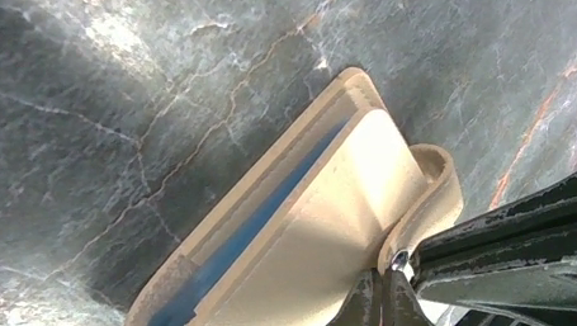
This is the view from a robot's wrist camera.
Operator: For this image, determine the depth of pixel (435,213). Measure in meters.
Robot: approximately 0.144 m
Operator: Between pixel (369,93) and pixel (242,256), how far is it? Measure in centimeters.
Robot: approximately 4.8 cm
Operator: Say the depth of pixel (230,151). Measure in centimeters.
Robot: approximately 12.0 cm
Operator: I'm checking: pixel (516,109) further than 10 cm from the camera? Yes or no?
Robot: yes
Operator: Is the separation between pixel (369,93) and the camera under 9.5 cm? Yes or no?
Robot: no
